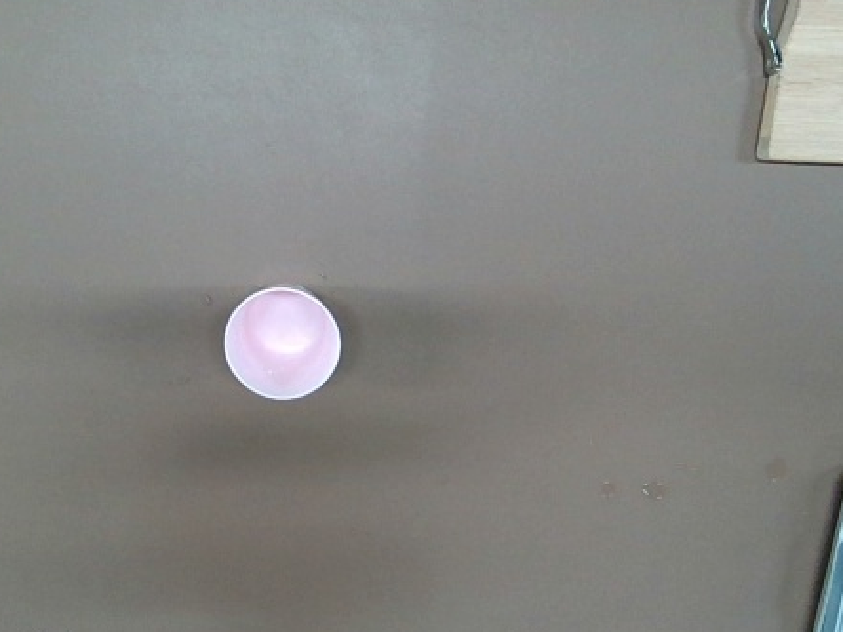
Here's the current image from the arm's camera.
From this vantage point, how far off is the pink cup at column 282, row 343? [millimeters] It's 566 mm away.
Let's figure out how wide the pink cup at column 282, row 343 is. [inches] 3 in wide.
